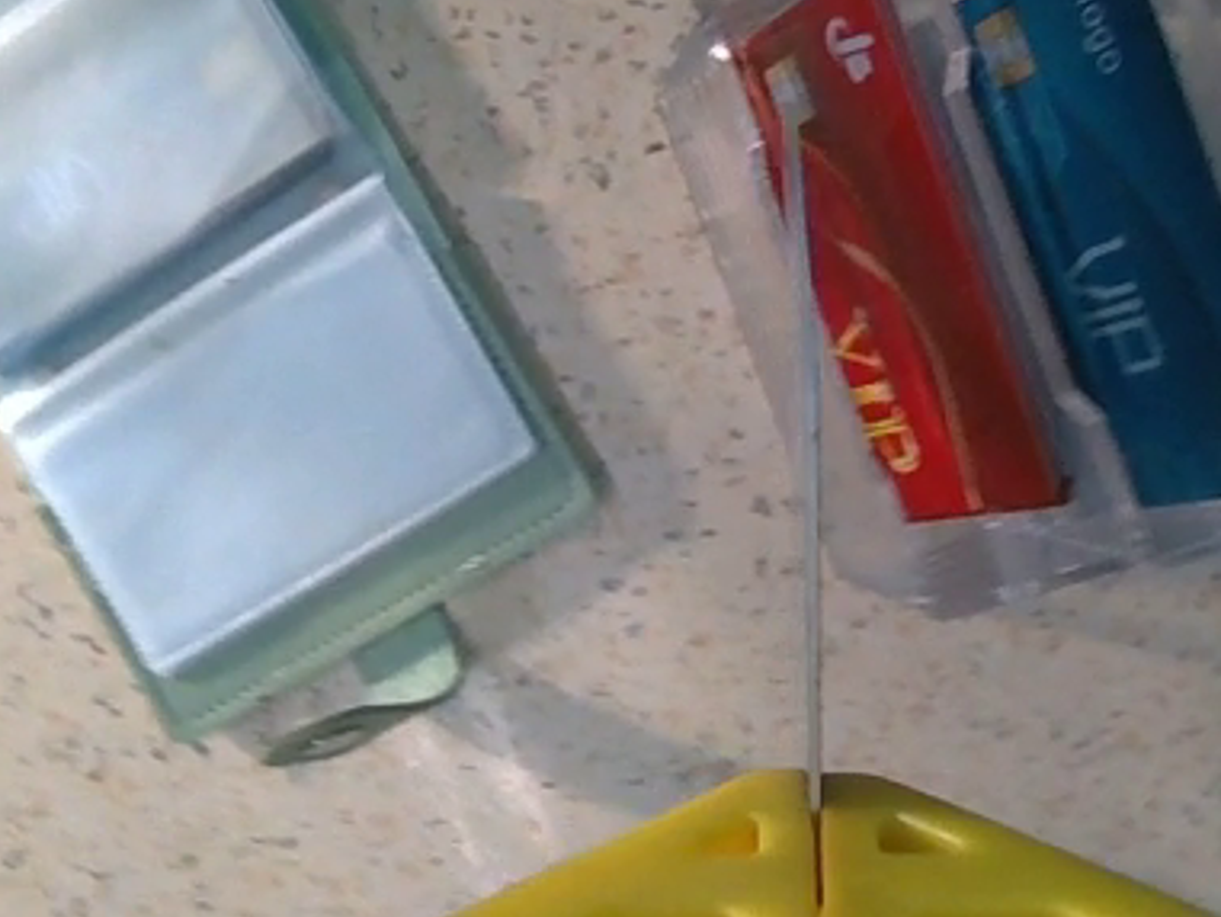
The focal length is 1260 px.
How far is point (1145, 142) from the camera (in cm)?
17.8
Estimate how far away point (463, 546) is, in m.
0.24
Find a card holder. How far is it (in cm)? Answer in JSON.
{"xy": [161, 222], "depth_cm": 24.1}
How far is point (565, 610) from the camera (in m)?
0.25
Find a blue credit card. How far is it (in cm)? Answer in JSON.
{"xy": [1078, 88], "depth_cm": 18.4}
